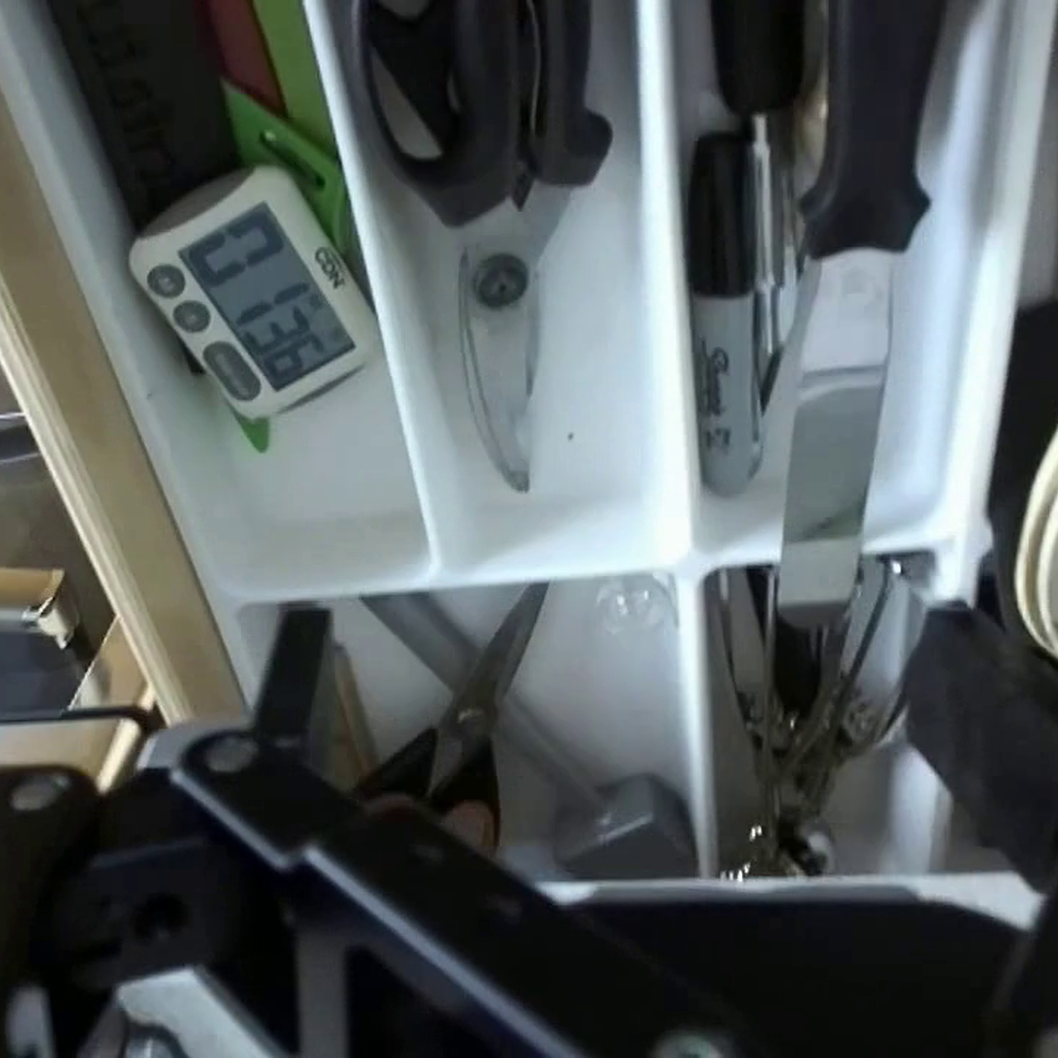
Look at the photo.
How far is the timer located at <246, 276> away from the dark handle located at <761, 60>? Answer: 17.0cm
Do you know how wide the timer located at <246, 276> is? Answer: 6.1cm
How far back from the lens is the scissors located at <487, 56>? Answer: 29.5cm
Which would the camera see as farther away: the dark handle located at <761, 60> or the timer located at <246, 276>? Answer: the timer
